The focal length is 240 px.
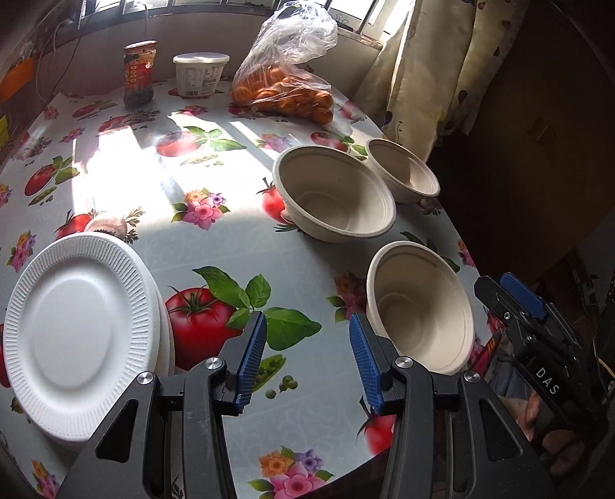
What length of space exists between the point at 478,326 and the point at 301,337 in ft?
0.826

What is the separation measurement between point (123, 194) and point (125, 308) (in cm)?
14.3

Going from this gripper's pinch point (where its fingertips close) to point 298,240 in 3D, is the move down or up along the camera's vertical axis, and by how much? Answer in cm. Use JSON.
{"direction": "up", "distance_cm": 5.3}

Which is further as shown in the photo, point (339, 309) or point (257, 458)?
point (339, 309)

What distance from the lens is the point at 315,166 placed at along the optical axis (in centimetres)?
26.0

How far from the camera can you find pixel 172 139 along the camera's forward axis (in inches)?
10.54

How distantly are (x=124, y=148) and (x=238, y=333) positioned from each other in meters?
0.300

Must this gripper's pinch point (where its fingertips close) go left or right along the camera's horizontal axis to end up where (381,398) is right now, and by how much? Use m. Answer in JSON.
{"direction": "right", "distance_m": 0.025}

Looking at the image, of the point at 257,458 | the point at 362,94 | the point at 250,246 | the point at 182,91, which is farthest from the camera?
the point at 362,94

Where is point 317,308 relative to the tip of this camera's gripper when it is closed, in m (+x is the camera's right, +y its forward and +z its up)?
(0.010, 0.073, -0.009)

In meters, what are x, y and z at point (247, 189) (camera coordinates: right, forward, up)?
(-0.066, 0.254, 0.078)

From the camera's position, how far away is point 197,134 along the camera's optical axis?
0.288 metres

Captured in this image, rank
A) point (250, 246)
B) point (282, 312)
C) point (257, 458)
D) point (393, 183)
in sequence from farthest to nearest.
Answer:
point (393, 183) > point (250, 246) > point (282, 312) > point (257, 458)

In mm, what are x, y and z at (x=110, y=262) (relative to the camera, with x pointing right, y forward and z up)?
(-159, 144, -4)

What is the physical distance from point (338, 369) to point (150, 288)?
0.159 meters

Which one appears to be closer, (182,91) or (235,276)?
(235,276)

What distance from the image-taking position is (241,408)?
0.067 metres

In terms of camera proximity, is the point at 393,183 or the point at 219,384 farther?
the point at 393,183

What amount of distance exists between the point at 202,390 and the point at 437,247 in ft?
1.119

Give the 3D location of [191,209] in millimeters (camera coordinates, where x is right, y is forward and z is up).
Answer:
(-116, 217, 49)

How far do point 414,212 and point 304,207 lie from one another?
19.1 centimetres

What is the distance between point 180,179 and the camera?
0.763 feet

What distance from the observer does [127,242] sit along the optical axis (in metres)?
0.175

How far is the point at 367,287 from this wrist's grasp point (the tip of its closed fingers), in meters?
0.064

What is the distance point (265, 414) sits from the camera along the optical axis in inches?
5.59

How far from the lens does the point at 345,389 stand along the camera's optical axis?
0.170m

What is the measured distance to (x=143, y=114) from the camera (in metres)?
0.290
